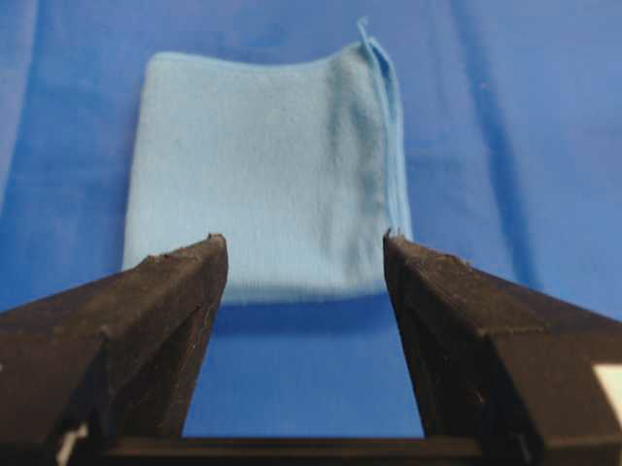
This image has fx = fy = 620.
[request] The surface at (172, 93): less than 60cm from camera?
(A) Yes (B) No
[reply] (A)
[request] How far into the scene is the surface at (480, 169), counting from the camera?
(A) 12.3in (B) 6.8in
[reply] (A)
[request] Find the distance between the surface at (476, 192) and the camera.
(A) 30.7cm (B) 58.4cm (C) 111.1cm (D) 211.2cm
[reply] (A)
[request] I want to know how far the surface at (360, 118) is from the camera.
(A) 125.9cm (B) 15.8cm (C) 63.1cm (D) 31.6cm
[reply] (D)
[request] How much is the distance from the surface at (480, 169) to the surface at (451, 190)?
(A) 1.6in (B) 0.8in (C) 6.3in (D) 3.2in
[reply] (B)
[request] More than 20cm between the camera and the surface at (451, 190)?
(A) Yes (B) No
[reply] (A)
